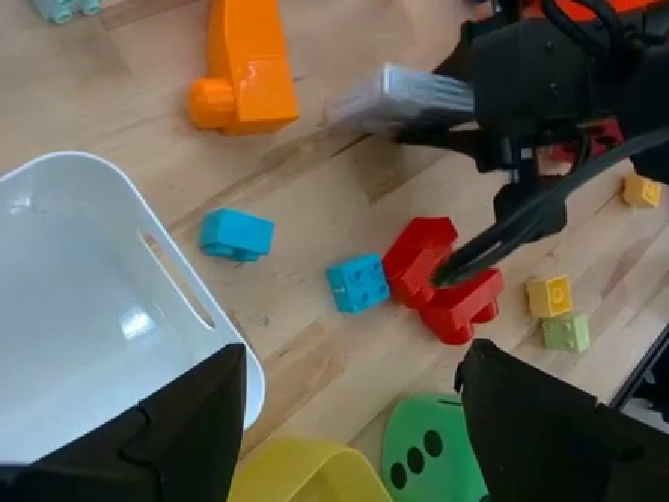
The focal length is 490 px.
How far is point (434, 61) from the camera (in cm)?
38.5
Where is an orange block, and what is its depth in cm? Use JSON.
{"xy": [241, 100], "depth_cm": 26.9}
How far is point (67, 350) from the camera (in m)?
0.251
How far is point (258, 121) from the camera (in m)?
0.277
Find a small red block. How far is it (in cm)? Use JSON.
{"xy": [463, 303], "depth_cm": 35.2}
